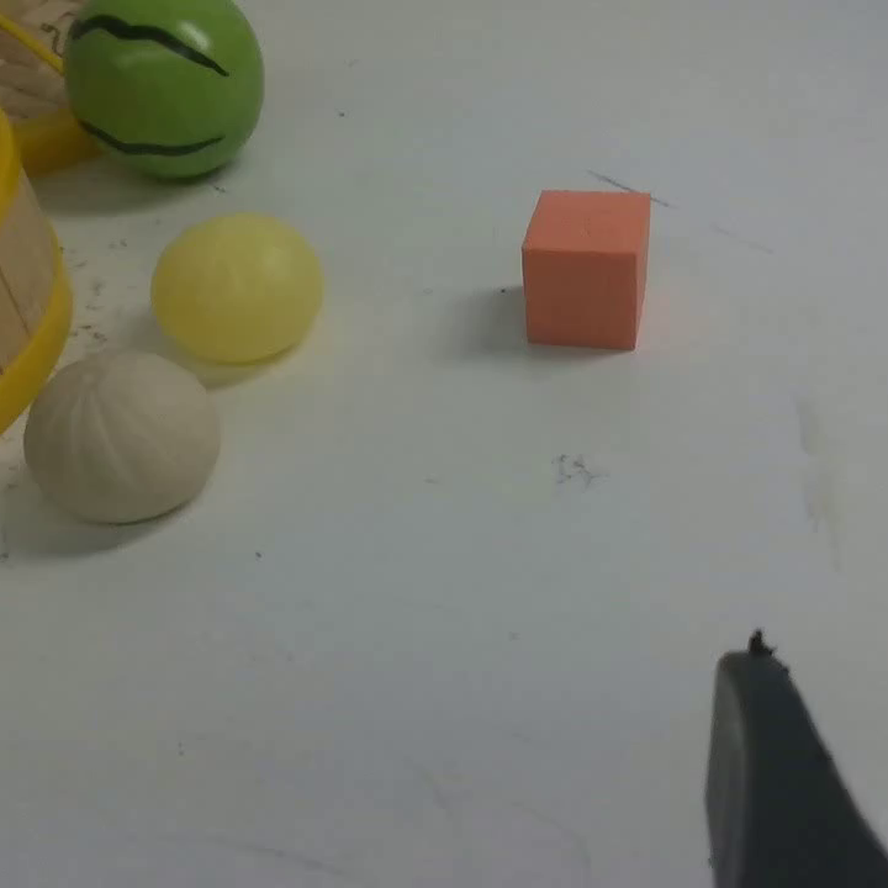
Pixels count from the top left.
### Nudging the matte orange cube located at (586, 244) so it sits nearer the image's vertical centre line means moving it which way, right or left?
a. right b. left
b. left

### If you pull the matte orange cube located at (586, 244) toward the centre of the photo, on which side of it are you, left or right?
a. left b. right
a. left

